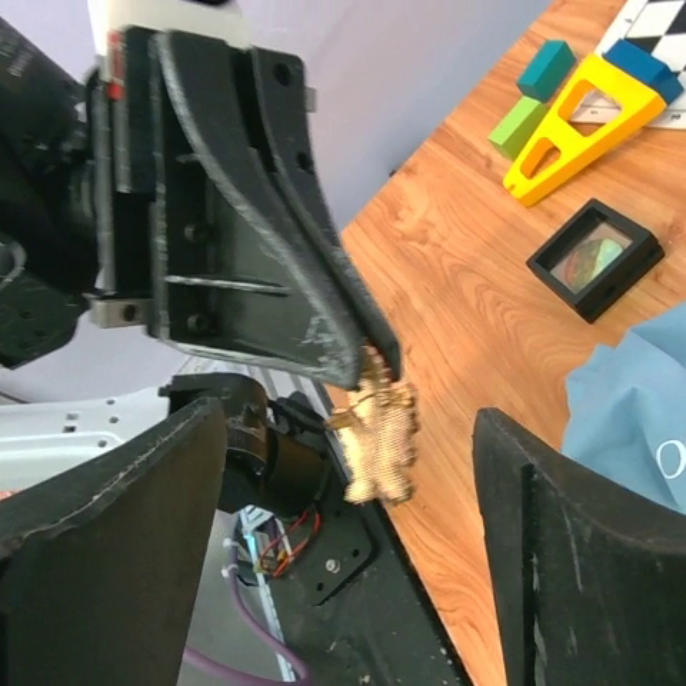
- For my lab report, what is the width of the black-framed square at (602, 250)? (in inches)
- About 2.7 inches, judging by the image.
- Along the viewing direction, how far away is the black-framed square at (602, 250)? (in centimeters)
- Around 43.0 centimeters.
